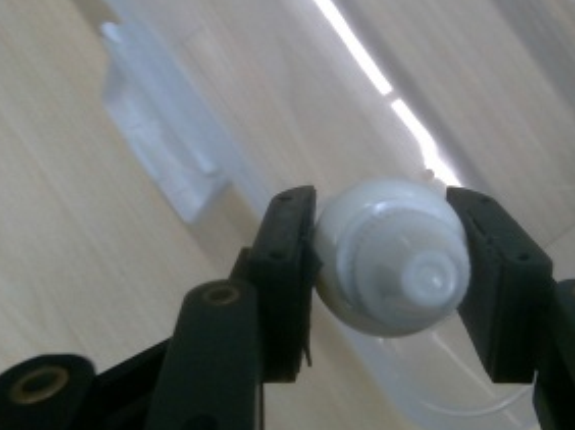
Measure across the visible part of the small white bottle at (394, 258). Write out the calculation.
True size: about 2.8 cm
Endpoints: (319, 258), (467, 258)
Apparent size = 467 - 319 = 148 px
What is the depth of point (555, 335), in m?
0.068
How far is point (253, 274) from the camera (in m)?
0.076
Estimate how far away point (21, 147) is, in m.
0.243
